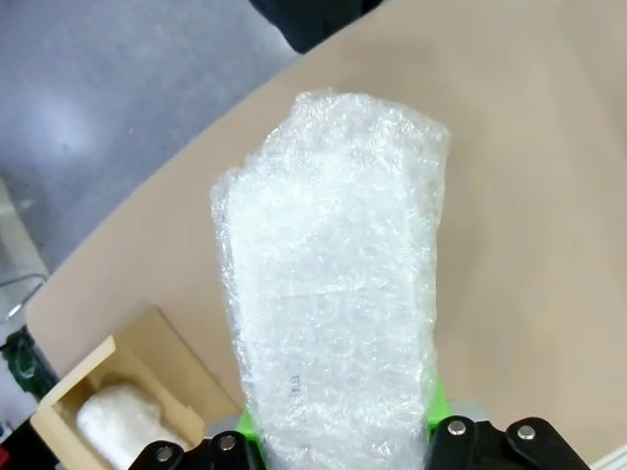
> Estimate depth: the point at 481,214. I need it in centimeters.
39.4
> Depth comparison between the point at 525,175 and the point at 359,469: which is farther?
point at 525,175
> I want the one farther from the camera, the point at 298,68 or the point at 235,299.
point at 298,68
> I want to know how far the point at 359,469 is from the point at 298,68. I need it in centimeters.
37.3
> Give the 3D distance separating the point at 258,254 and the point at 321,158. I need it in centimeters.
2.8
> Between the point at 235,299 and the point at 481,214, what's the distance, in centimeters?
33.9
